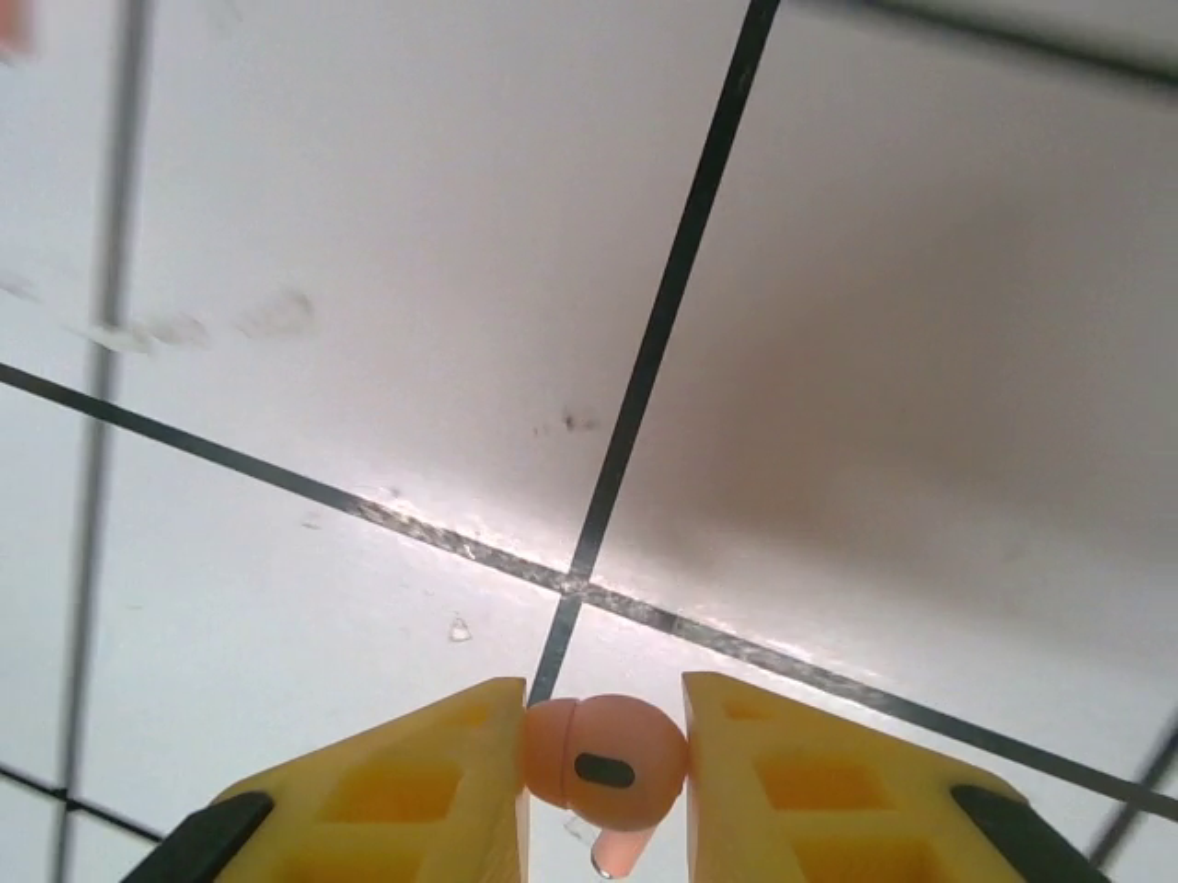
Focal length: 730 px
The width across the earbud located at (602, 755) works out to 1.5 centimeters.
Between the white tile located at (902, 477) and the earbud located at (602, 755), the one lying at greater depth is the white tile.
